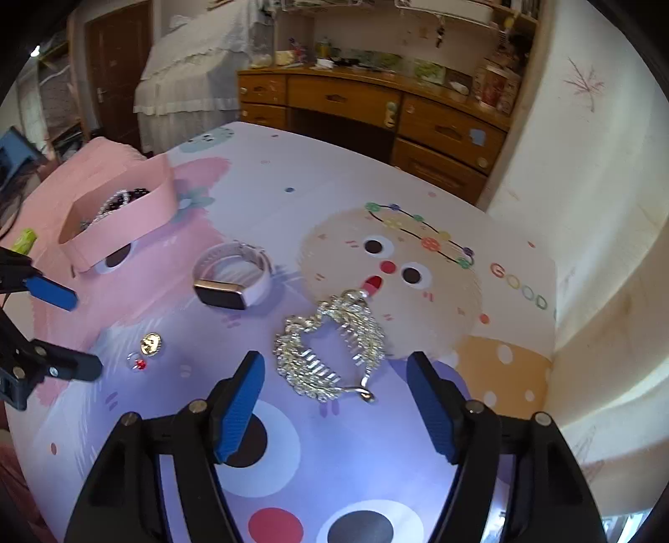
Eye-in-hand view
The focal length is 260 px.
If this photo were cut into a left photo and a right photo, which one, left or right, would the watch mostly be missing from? right
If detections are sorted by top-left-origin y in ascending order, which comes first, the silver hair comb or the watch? the watch
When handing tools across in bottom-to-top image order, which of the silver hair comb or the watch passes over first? the silver hair comb
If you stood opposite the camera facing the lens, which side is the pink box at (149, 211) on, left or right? right
